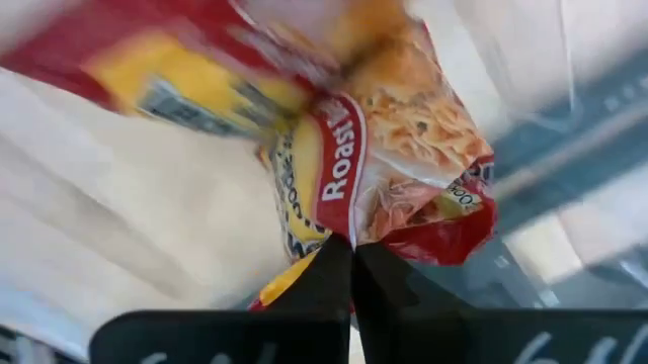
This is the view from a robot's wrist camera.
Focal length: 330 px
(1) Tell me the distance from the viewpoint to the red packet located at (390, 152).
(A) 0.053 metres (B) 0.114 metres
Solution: B
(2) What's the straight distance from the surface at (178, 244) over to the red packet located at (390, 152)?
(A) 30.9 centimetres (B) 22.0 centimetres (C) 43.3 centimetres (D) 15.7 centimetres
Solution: B
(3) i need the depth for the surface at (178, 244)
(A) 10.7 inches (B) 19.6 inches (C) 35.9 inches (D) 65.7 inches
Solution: A
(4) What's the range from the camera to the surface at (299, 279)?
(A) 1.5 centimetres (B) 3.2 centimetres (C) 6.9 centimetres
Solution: C
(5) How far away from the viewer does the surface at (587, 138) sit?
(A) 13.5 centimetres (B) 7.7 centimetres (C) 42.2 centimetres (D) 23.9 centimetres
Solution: D
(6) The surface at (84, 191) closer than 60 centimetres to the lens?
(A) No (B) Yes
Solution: B
